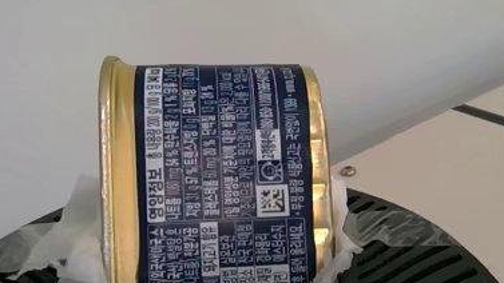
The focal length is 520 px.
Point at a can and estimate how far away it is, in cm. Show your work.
Pixel: (227, 263)
Edges: (106, 268), (326, 262)
Size in pixels = √((326 − 106)² + (268 − 262)²) = 220 px
Physical size ≈ 4.2 cm
Depth = focal length × physical size / size in pixels = 520 × 4.2 / 220 = 9.9 cm
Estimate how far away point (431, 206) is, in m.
0.40
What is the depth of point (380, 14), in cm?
46.9
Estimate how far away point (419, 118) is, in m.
0.55
